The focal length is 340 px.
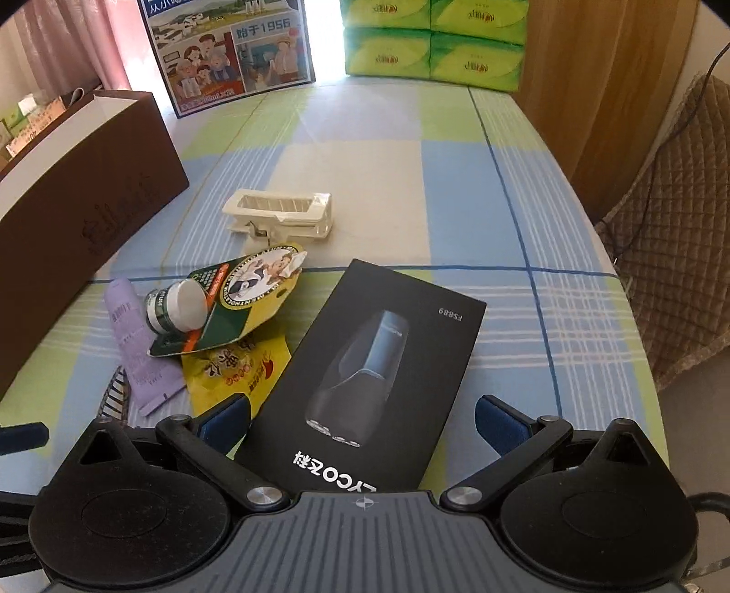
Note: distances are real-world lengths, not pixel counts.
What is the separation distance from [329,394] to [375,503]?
3.84 inches

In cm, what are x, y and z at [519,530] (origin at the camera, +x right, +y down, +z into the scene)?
(2.6, 3.6, 4.4)

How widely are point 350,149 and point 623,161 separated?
28.06 inches

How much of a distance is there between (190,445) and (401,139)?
346 mm

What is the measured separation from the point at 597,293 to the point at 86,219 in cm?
44.0

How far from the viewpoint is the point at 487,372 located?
7.81 inches

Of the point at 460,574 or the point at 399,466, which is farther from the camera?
the point at 399,466

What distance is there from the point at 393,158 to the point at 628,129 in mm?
645

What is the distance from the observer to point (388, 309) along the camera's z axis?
17.5 cm

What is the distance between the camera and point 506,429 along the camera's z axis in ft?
0.35

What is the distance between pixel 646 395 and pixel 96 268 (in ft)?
1.59

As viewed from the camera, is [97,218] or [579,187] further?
[579,187]

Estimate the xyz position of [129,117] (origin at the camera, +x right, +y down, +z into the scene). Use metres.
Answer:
(-0.205, -0.170, 0.206)

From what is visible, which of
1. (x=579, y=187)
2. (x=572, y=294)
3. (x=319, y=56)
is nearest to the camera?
(x=572, y=294)

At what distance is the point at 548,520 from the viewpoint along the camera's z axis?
0.04 meters

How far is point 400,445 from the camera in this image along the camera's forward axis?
0.453 feet

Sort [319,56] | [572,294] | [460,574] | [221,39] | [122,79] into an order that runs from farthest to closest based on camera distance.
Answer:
[122,79] → [319,56] → [221,39] → [572,294] → [460,574]

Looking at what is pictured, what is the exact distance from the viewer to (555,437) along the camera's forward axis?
0.08m

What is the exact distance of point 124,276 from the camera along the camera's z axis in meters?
0.25

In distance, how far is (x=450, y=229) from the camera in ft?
0.85

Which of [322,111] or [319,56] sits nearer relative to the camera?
[322,111]

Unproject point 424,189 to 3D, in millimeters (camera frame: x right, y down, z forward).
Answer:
(52, -110, 284)

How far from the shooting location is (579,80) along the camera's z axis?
444 millimetres
